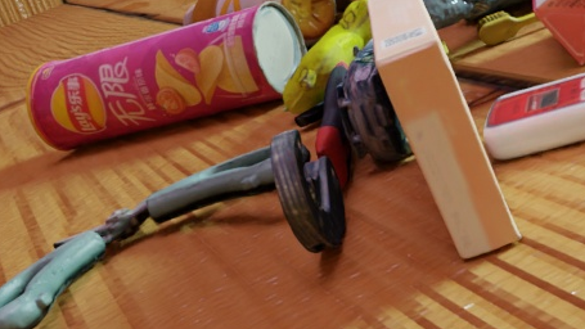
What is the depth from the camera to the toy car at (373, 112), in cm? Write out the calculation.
Opposite edges: (359, 49), (400, 162)
True size across the view ~ 6.4 cm
Apparent size = sqrt((400 - 359)**2 + (162 - 49)**2) = 120 px
Focal length ~ 1180 px
Distance from the camera = focal length * true size / apparent size = 1180 * 6.4 / 120 = 62.9 cm
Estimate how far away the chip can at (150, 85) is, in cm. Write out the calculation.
Opposite edges: (30, 117), (305, 41)
True size across the view ~ 21.0 cm
Apparent size = sqrt((305 - 30)**2 + (117 - 41)**2) = 285 px
Distance from the camera = focal length * true size / apparent size = 1180 * 21.0 / 285 = 86.9 cm
